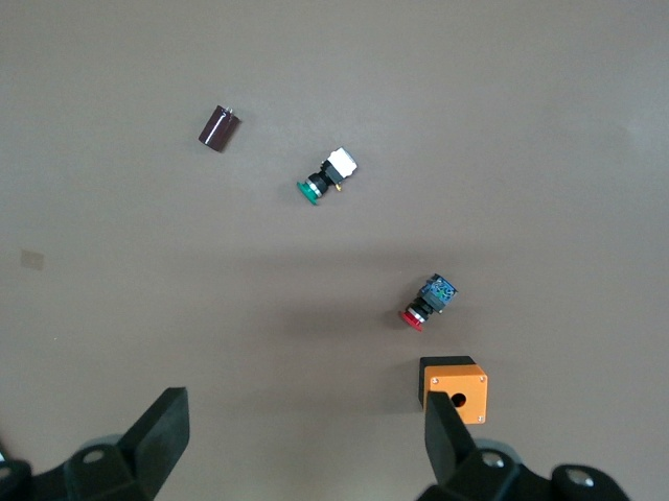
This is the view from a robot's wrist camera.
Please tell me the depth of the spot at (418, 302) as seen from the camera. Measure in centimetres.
Approx. 56 cm.
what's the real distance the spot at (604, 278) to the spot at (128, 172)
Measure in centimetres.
Approx. 68 cm.
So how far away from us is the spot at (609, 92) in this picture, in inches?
Approx. 21 in.
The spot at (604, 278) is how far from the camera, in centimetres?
Approx. 58 cm.
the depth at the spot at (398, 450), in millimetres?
Approx. 612 mm.
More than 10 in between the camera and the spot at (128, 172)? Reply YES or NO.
YES.
